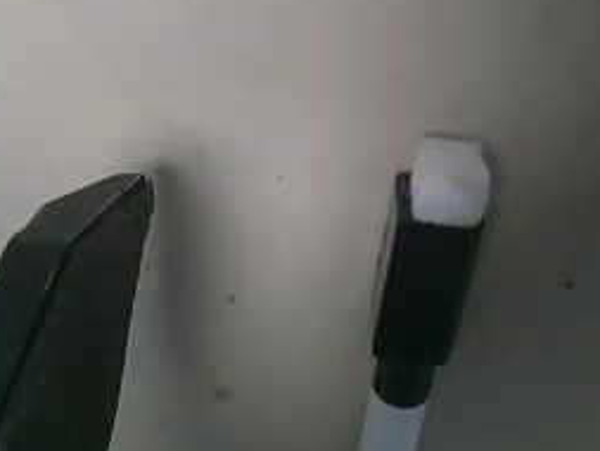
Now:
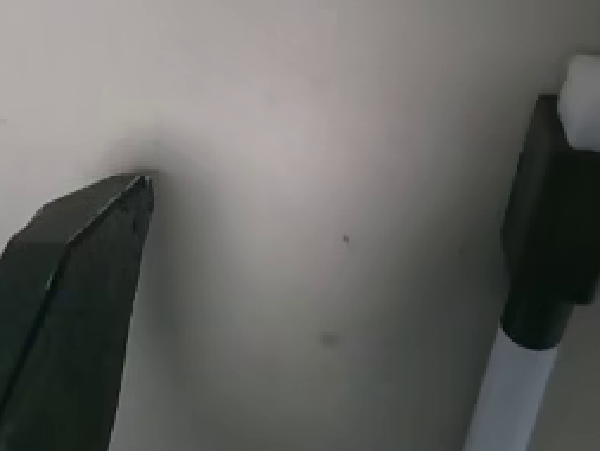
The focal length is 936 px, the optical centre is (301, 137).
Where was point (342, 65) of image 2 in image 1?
[252, 146]
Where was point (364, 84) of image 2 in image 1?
[271, 163]
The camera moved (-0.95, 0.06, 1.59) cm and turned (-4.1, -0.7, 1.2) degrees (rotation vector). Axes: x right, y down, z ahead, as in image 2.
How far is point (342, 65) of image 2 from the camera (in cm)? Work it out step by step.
Same point in image 1: (252, 146)
Lens distortion: small
With the camera's turn undone = (252, 146) rotated by (4.1, 0.7, -1.2) degrees = (263, 80)
Shift in x = 263 - 342 = -79 px
Pixels from centre = 263 - 301 = -38 px
Depth = (focal length · move right - pixels from centre · move ahead) / shift = (936 · (-0.95) - (-38) · 1.59) / (-79) = (-889.2 - (-60.42)) / (-79) = -828.78 / (-79) = 10.5 cm
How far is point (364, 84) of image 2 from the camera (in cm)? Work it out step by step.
Same point in image 1: (271, 163)
Lens distortion: small
With the camera's turn undone = (271, 163) rotated by (4.1, 0.7, -1.2) degrees = (282, 96)
Shift in x = 282 - 364 = -82 px
Pixels from centre = 282 - 301 = -19 px
Depth = (focal length · move right - pixels from centre · move ahead) / shift = (936 · (-0.95) - (-19) · 1.59) / (-82) = (-889.2 - (-30.21)) / (-82) = -858.99 / (-82) = 10.5 cm
